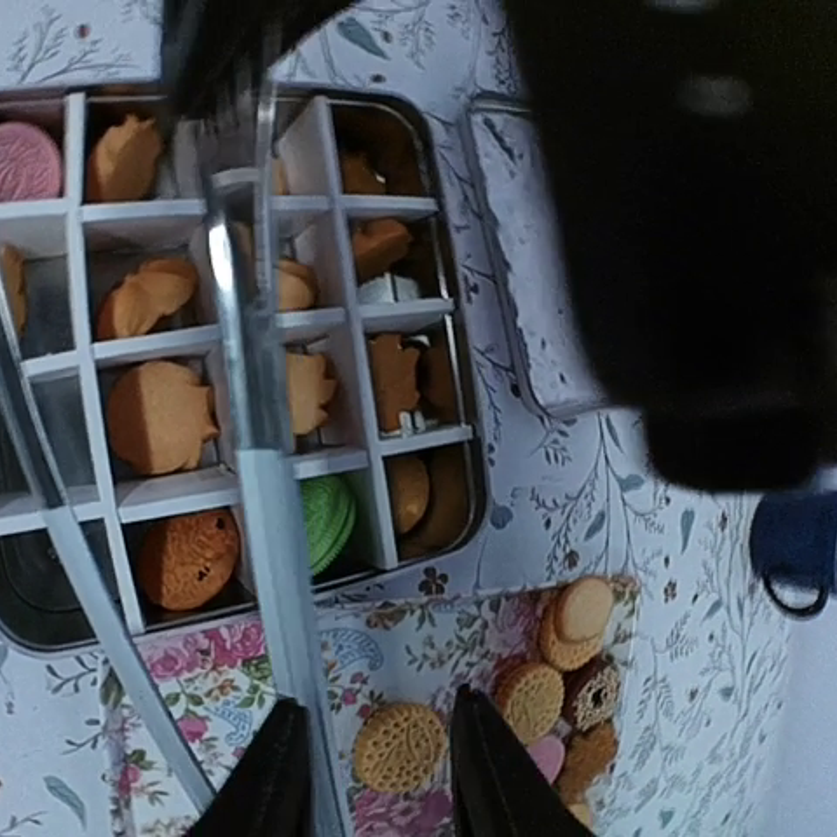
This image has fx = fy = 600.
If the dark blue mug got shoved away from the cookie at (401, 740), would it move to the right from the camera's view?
yes
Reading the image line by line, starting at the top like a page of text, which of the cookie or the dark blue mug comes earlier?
the dark blue mug
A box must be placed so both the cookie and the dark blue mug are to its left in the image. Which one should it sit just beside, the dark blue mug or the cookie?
the dark blue mug
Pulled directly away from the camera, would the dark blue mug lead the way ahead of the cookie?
yes
